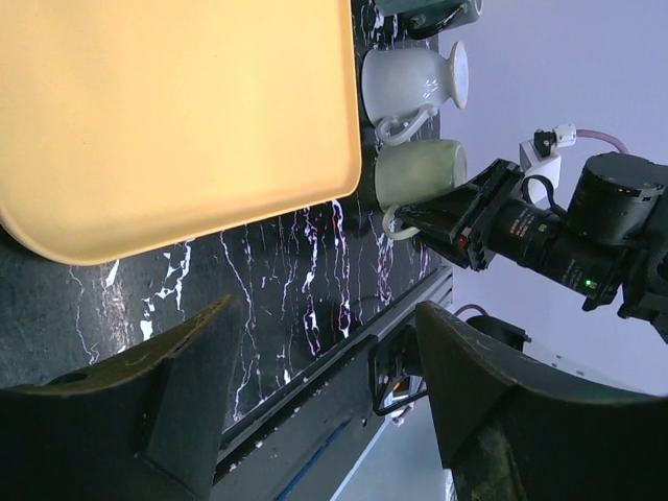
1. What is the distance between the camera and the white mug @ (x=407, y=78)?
0.414 m.
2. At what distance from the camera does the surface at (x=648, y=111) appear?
0.616 m.
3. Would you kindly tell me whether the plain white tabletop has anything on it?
The tabletop is actually black with pale, marble-like veins, and it does have things on it, including a tray.
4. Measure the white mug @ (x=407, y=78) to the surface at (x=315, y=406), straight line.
0.334 m.
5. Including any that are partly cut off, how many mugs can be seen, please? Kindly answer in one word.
Three
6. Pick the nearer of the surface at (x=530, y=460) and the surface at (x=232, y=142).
The surface at (x=530, y=460).
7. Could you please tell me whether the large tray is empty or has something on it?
The part of the tray in view is empty.
